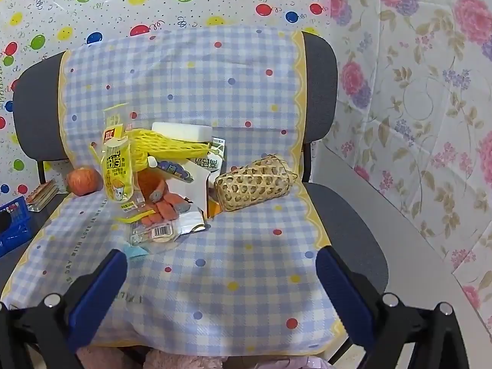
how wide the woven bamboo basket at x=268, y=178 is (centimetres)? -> roughly 7.4 cm
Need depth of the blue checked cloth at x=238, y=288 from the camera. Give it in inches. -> roughly 11.8 in
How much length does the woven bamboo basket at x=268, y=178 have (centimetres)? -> roughly 14.5 cm
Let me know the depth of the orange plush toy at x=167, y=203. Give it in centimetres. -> roughly 40.6 cm
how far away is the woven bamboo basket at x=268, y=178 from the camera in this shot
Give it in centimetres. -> roughly 42.5 cm
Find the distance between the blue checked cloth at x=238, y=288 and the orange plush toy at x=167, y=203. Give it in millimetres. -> roughly 193 mm
